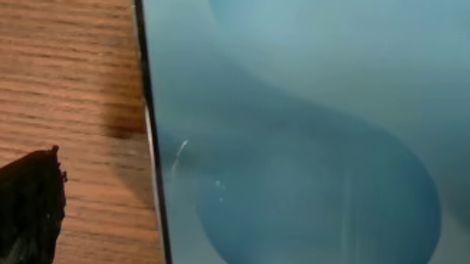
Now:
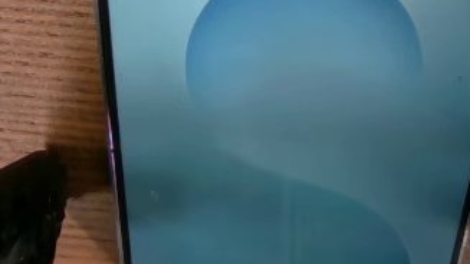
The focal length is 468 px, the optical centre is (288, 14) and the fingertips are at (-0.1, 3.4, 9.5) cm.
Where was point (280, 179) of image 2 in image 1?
[301, 105]
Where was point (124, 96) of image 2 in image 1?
[153, 20]
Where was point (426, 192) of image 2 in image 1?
[452, 123]
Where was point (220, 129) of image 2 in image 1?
[243, 50]
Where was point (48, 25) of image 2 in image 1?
out of view
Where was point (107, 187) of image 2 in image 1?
[144, 125]
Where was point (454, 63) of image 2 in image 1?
out of view
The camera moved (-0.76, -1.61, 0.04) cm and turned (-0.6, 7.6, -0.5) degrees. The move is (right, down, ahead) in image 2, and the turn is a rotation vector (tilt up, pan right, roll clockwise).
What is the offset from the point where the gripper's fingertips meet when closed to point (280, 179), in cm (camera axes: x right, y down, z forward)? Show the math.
Same point in image 1: (301, 105)
Lens distortion: small
Without the rotation = (301, 105) rotated by (0.6, -7.6, 0.5) degrees = (238, 100)
Parallax in y = 100 − 179 = -79 px
Pixels from centre = 100 − 14 = 86 px
Depth = (focal length × move down − pixels from centre × move ahead) / parallax = (468 × (-1.61) − 86 × 0.04) / (-79) = (-753.48 − 3.44) / (-79) = -756.92 / (-79) = 9.6 cm
Right of the camera = (x − centre x) × depth / focal length = (280 − 288) × 9.6 / 468 = -0.2 cm
Down from the camera = (y − centre y) × depth / focal length = (179 − 14) × 9.6 / 468 = 3.4 cm
From the fingertips = (right, down, depth) − fingertips = (-0.2, 3.4, 9.6) − (-0.1, 3.4, 9.5) = (-0.1, 0.0, 0.1) cm
Would closing now pinch that exact spot? yes
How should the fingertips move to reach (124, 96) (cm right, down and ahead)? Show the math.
Same point in image 1: (153, 20)
Lens distortion: small
Without the rotation = (153, 20) rotated by (0.6, -7.6, 0.5) degrees = (83, 14)
Parallax in y = 14 − 96 = -82 px
Pixels from centre = 14 − 14 = 0 px
Depth = (focal length × move down − pixels from centre × move ahead) / parallax = (468 × (-1.61) − 0 × 0.04) / (-82) = (-753.48 − 0) / (-82) = -753.48 / (-82) = 9.2 cm
Right of the camera = (x − centre x) × depth / focal length = (124 − 288) × 9.2 / 468 = -3.2 cm
Down from the camera = (y − centre y) × depth / focal length = (96 − 14) × 9.2 / 468 = 1.6 cm
From the fingertips = (right, down, depth) − fingertips = (-3.2, 1.6, 9.2) − (-0.1, 3.4, 9.5) = (-3.1, -1.8, -0.3) cm
Would closing now pinch that exact spot? maybe
